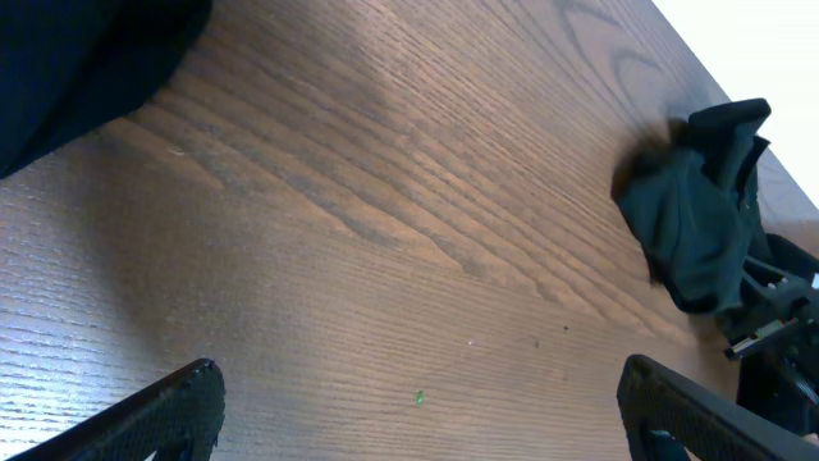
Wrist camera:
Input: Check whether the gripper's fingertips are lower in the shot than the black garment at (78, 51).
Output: Yes.
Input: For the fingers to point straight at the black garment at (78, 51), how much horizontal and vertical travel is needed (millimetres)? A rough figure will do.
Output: 102 mm left and 66 mm up, then it's aligned.
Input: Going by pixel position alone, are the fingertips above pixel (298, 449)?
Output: Yes.
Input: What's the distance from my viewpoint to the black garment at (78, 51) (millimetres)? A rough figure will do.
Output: Roughly 126 mm from the viewpoint.
